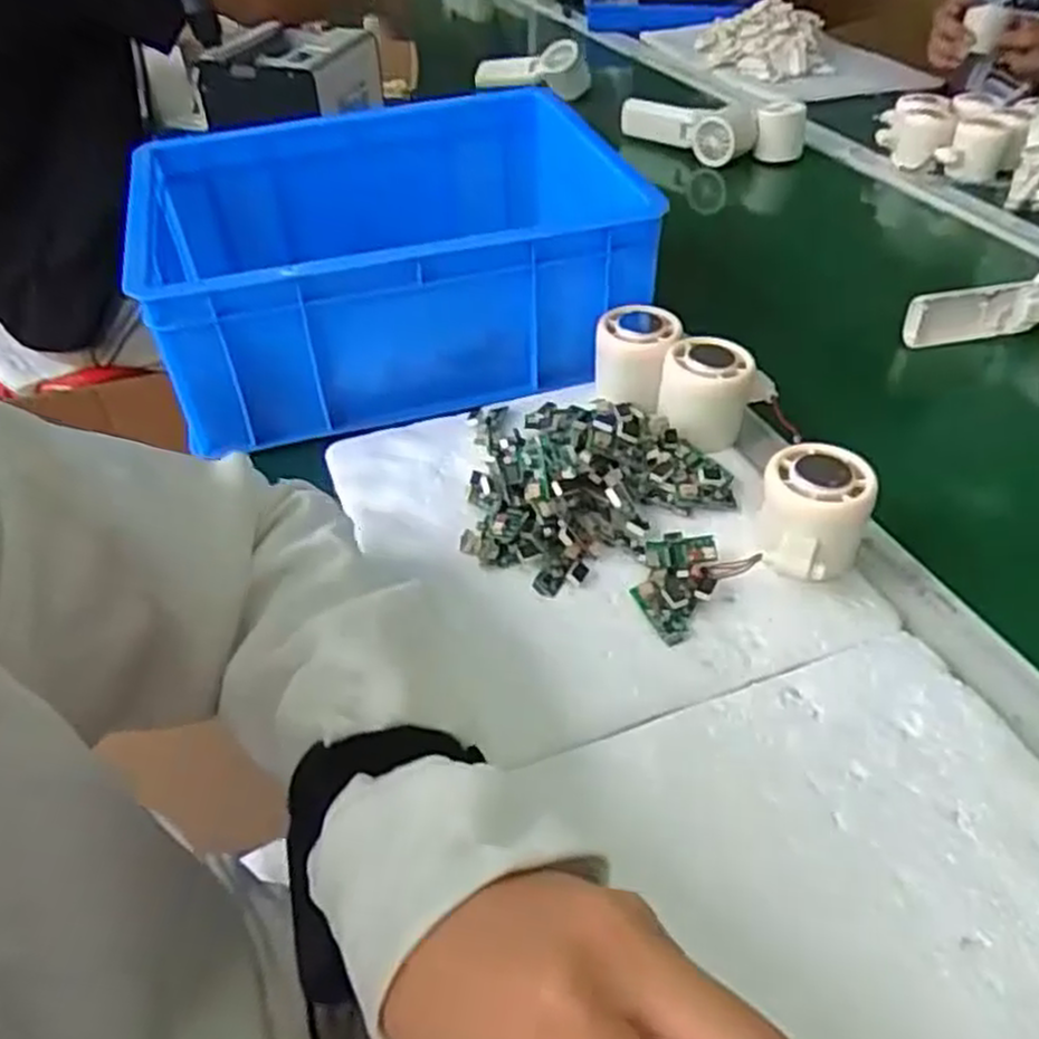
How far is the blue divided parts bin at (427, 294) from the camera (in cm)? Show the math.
Endpoints: (123, 288), (666, 209)
Physical span ≈ 40.9 cm
Span in the image = sqrt((666 - 123)^2 + (288 - 209)^2) = 549 px
Focal length ≈ 850 px
Depth = focal length * physical span / span in the image = 850 * 40.9 / 549 = 63.3 cm
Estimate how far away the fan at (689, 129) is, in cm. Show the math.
Endpoints: (621, 130), (757, 136)
Physical span ≈ 16.2 cm
Span in the image = sqrt((757 - 621)^2 + (136 - 130)^2) = 136 px
Depth = focal length * physical span / span in the image = 850 * 16.2 / 136 = 101.2 cm
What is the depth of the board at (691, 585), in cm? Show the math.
Endpoints: (759, 552), (668, 645)
Physical span ≈ 6.9 cm
Span in the image = sqrt((759 - 668)^2 + (645 - 552)^2) = 130 px
Depth = focal length * physical span / span in the image = 850 * 6.9 / 130 = 45.1 cm
